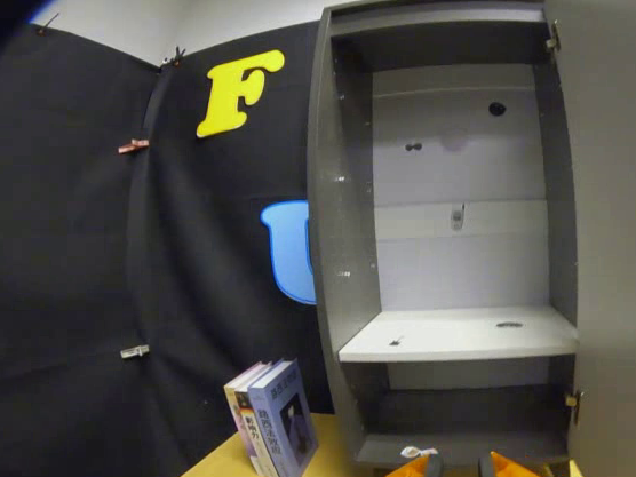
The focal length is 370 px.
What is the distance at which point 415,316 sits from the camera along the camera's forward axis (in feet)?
2.136

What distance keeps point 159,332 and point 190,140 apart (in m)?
0.585

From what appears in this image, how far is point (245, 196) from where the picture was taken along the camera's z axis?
934 millimetres

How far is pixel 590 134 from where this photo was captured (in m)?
0.300

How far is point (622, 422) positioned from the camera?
211 mm

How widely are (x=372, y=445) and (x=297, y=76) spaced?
0.953 metres

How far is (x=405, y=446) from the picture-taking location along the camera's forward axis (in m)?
0.454

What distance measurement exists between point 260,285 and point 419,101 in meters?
0.597

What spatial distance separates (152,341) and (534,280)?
979mm

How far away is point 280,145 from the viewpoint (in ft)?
2.990

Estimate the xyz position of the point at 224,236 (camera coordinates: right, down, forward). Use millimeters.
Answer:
(-243, -14, 951)

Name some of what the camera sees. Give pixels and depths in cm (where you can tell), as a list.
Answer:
- grey shoe cabinet (341,215): 55.3 cm
- small white scrap (416,452)

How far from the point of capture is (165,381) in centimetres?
93.9

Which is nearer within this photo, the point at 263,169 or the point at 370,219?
the point at 370,219

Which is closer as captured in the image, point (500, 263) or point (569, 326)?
point (569, 326)

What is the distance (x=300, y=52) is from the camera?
3.009 feet

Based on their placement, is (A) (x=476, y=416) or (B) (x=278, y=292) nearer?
(A) (x=476, y=416)

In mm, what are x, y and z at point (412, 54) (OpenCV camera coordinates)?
(129, -385, 590)
